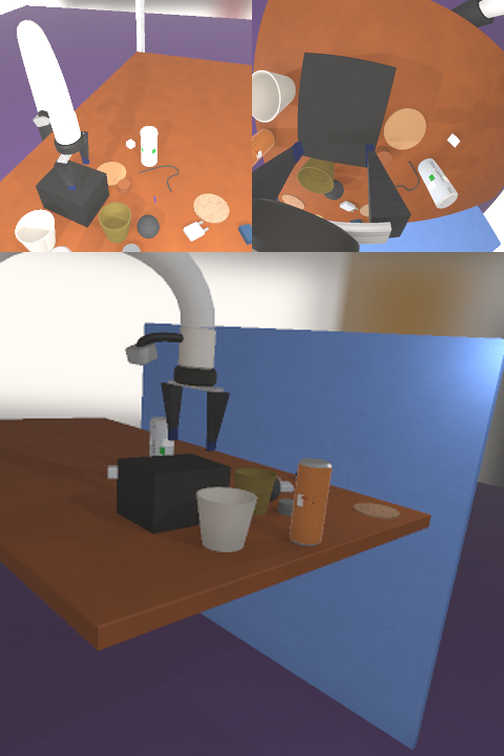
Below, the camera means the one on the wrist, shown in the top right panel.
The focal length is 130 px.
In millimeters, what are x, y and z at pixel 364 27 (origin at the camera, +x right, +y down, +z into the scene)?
(-22, -189, 199)

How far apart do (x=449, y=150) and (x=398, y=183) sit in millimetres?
177

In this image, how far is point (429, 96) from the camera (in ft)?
0.88

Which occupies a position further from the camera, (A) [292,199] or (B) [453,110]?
(A) [292,199]

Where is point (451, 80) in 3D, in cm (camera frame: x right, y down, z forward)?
(17.1, -10.4, 25.8)

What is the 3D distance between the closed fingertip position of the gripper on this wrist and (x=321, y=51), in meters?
0.19

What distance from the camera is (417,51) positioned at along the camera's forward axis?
22.8 centimetres

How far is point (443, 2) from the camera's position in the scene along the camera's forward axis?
2.242 ft

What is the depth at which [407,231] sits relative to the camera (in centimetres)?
56.9

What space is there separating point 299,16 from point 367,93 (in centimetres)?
24.0

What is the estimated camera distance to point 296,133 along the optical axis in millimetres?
261

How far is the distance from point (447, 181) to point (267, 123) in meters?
0.45

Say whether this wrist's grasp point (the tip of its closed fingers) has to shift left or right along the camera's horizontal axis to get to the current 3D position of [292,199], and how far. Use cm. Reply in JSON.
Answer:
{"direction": "left", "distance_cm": 24.6}

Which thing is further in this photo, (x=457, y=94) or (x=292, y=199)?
(x=292, y=199)

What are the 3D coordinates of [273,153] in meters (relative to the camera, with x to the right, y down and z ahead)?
(-0.285, 0.076, 0.272)

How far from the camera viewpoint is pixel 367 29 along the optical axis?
0.661 ft

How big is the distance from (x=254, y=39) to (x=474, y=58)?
1519mm

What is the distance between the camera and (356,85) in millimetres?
150

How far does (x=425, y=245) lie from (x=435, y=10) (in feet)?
3.19

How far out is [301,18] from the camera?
0.17 meters

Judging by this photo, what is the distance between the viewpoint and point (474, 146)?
34.6 centimetres

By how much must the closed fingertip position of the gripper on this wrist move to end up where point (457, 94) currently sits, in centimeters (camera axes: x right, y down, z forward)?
(25.0, -10.3, 12.6)

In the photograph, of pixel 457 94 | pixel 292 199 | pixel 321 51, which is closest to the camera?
pixel 321 51

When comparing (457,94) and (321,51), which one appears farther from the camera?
(457,94)

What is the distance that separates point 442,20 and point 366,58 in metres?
0.20

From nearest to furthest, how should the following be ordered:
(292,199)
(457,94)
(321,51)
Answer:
(321,51)
(457,94)
(292,199)
